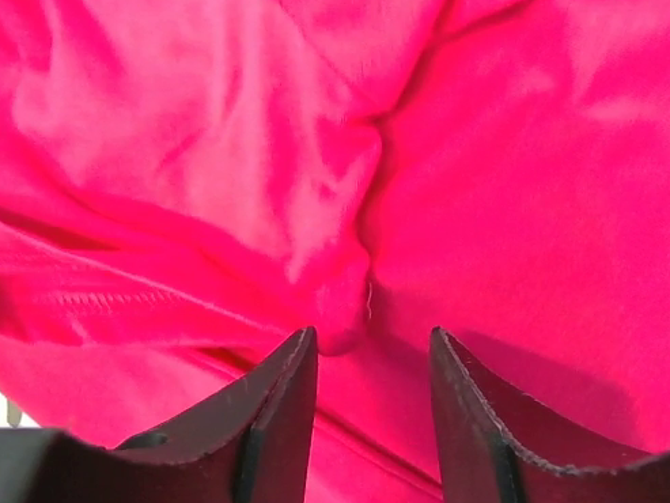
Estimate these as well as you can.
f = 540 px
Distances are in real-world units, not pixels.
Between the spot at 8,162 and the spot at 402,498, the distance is 7.4 inches.
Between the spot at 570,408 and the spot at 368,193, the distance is 3.2 inches.
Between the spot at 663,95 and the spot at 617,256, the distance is 1.5 inches.
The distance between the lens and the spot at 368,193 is 6.1 inches.
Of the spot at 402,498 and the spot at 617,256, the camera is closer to the spot at 617,256.
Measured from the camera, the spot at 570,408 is 5.4 inches away.
